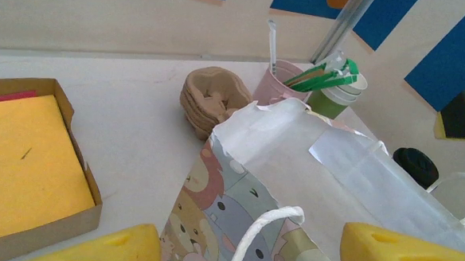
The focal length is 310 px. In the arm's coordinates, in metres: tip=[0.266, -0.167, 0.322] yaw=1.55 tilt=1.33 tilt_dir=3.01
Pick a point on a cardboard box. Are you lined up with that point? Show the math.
Cardboard box: at (8, 247)
Going straight down, the gripper lands: below the image
Offset right in the image ≈ -0.131 m
Offset up in the image ≈ 0.096 m
Image right, in the arm's axes = (cos(yaw), sin(yaw)) = (cos(1.55), sin(1.55)) = (0.021, 1.000)
Image up, in the arm's axes = (-sin(yaw), cos(yaw)) = (-1.000, 0.021)
Move = offset right × image right + offset up × image up = -0.131 × (0.021, 1.000) + 0.096 × (-1.000, 0.021) = (-0.099, -0.129) m
Goal = tip + move = (0.266, -0.167) + (-0.099, -0.129) = (0.167, -0.296) m
Length of the move = √((-0.099)² + (-0.129)²) = 0.163 m
Lined up (within 0.02 m)? 0.163 ≥ 0.02, so no
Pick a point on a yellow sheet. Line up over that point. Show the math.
Yellow sheet: at (38, 183)
Going straight down, the gripper lands: below the image
Offset right in the image ≈ -0.142 m
Offset up in the image ≈ 0.175 m
Image right, in the arm's axes = (cos(yaw), sin(yaw)) = (cos(1.55), sin(1.55)) = (0.021, 1.000)
Image up, in the arm's axes = (-sin(yaw), cos(yaw)) = (-1.000, 0.021)
Move = offset right × image right + offset up × image up = -0.142 × (0.021, 1.000) + 0.175 × (-1.000, 0.021) = (-0.178, -0.138) m
Goal = tip + move = (0.266, -0.167) + (-0.178, -0.138) = (0.088, -0.305) m
Length of the move = √((-0.178)² + (-0.138)²) = 0.225 m
Lined up before moving (within 0.02 m)? 0.225 ≥ 0.02, so no
